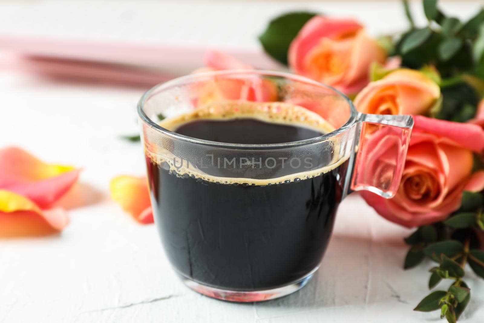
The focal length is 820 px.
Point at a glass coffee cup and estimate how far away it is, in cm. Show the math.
Position in the image: (258, 175)
Edges: (153, 211), (411, 120)
Span in the image = √((411 - 153)² + (211 - 120)²) = 274 px
Actual span ≈ 10.2 cm
Depth = focal length · actual span / span in the image = 820 · 10.2 / 274 = 30.5 cm
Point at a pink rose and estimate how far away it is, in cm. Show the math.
Position in the image: (335, 53)
Edges: (291, 42), (383, 62)
Span in the image = √((383 - 291)² + (62 - 42)²) = 94 px
Actual span ≈ 4.8 cm
Depth = focal length · actual span / span in the image = 820 · 4.8 / 94 = 41.9 cm
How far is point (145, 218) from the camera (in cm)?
36.2
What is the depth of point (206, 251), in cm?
30.2
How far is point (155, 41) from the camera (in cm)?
51.1
